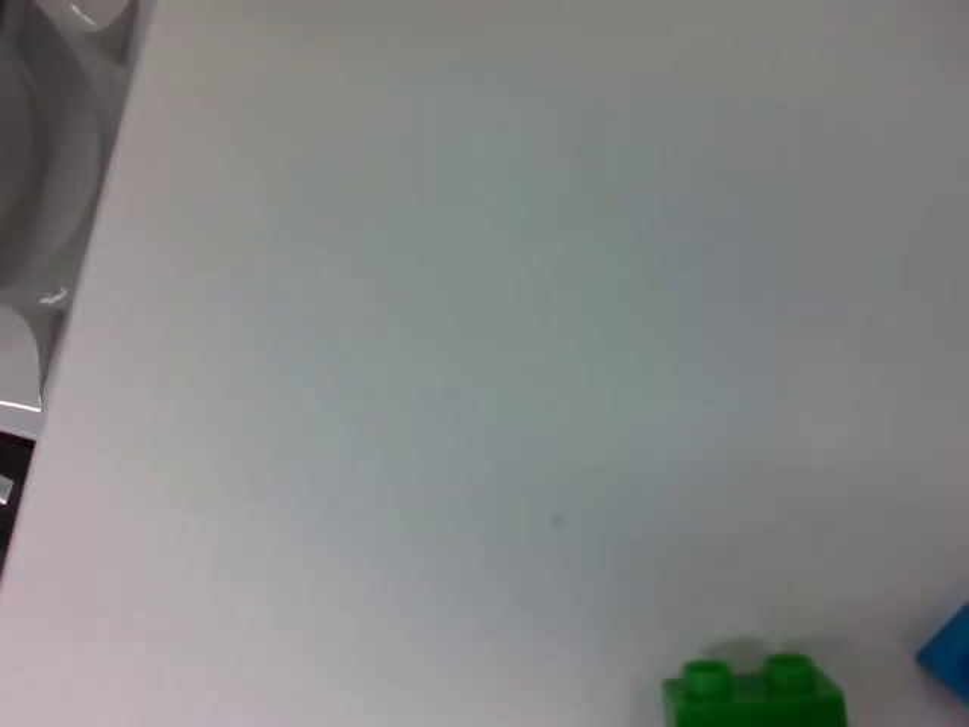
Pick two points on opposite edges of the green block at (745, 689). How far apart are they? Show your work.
Physical span ≈ 3.2 cm
Endpoints: (663, 689), (841, 689)
Apparent span = 841 − 663 = 178 px
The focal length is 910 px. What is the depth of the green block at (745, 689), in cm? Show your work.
Distance = focal length × physical span ÷ apparent span = 910 × 3.2 ÷ 178 = 16.4 cm
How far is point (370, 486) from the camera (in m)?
0.18
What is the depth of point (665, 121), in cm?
18.1
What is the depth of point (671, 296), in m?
0.18
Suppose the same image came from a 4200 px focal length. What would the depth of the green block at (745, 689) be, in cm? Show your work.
Distance = focal length × physical span ÷ apparent span = 4200 × 3.2 ÷ 178 = 75.5 cm
